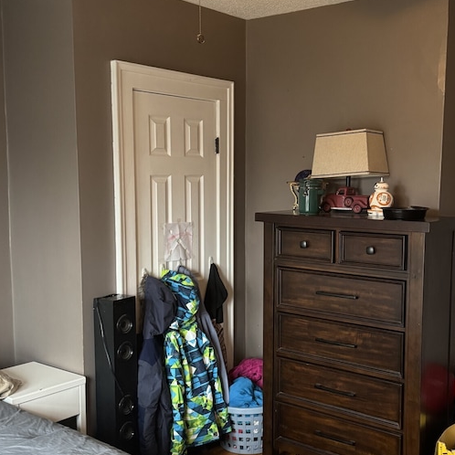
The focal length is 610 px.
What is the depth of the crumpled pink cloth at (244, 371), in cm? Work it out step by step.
Edges: (229, 373), (263, 373)
Physical span ≈ 20.0 cm
Apparent span = 263 − 229 = 34 px
Distance from the camera = focal length × physical span ÷ apparent span = 610 × 20.0 ÷ 34 = 358.8 cm
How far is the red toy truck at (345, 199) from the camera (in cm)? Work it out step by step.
Edges: (323, 198), (368, 200)
Physical span ≈ 23.7 cm
Apparent span = √((368 − 323)² + (200 − 198)²) = 45 px
Distance from the camera = focal length × physical span ÷ apparent span = 610 × 23.7 ÷ 45 = 321.3 cm
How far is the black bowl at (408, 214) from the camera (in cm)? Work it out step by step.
Edges: (383, 213), (426, 213)
Physical span ≈ 19.6 cm
Apparent span = 426 − 383 = 43 px
Distance from the camera = focal length × physical span ÷ apparent span = 610 × 19.6 ÷ 43 = 278.0 cm
